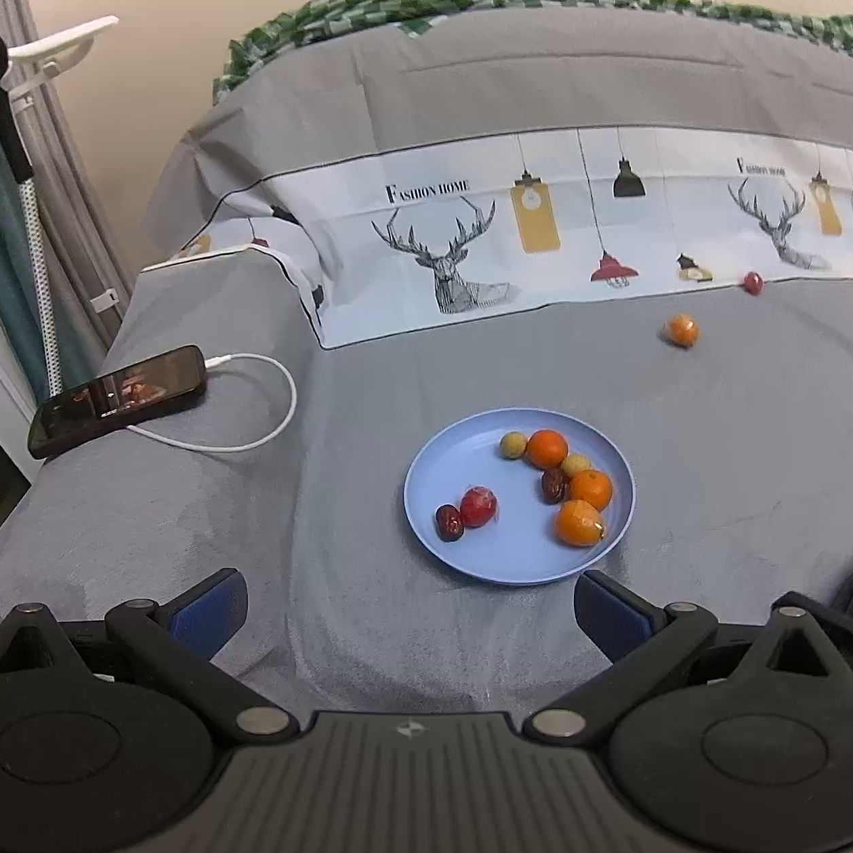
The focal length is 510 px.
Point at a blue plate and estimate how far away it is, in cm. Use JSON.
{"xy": [517, 549], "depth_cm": 40.2}
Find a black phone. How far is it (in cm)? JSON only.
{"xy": [167, 383], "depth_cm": 36.2}
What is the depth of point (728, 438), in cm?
44.3
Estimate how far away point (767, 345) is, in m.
0.530
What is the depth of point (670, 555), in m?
0.369
